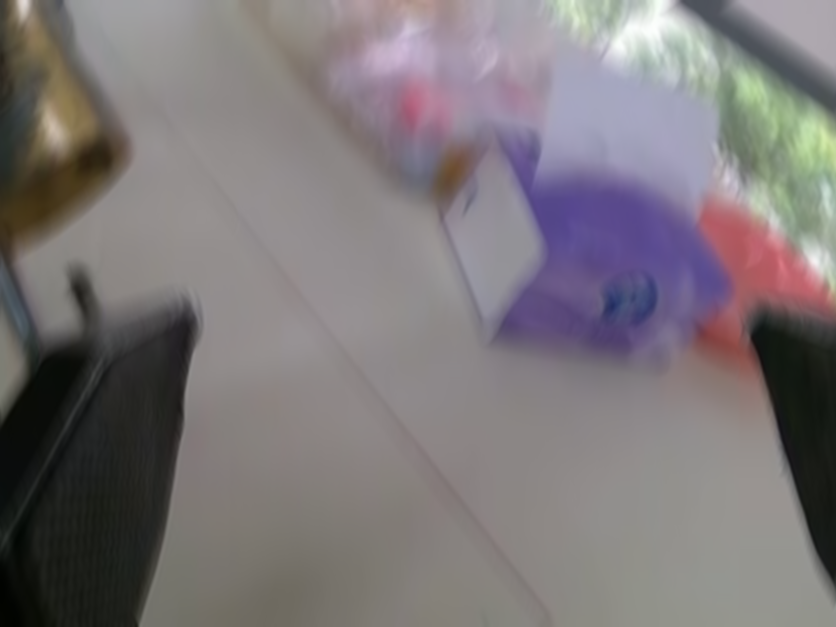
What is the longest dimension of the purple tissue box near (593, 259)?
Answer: It measures roughly 6.3 inches.
